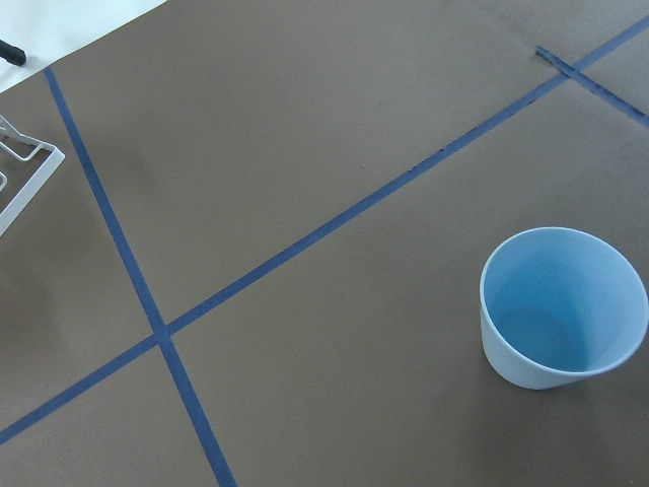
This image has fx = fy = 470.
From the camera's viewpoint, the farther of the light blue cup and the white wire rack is the white wire rack.
